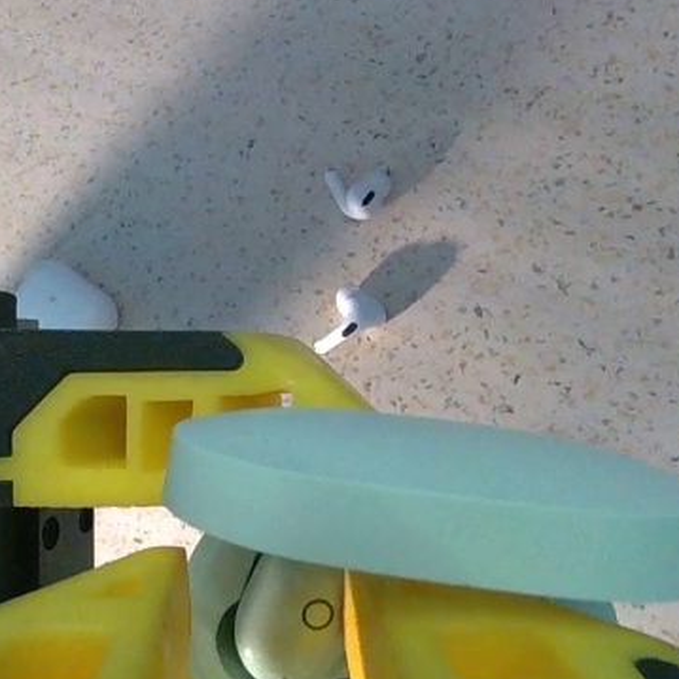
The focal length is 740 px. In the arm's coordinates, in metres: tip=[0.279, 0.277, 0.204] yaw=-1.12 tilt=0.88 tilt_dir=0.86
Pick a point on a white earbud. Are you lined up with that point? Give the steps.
White earbud: at (364, 197)
Where the gripper would land if lowered vertically: (284, 583)
Offset right in the image ≈ -0.037 m (measured in the arm's xy plane; from this camera angle, the point appears right of the landing spot)
Offset up in the image ≈ 0.144 m
Image right, in the arm's axes = (cos(yaw), sin(yaw)) = (cos(-1.12), sin(-1.12)) = (0.436, -0.900)
Image up, in the arm's axes = (-sin(yaw), cos(yaw)) = (0.900, 0.436)
Move = offset right × image right + offset up × image up = -0.037 × (0.436, -0.900) + 0.144 × (0.900, 0.436) = (0.113, 0.096) m
Goal = tip + move = (0.279, 0.277) + (0.113, 0.096) = (0.392, 0.373) m
Distance to move = √(0.113² + 0.096²) = 0.148 m
Lined up (within 0.02 m)? 0.148 ≥ 0.02, so no
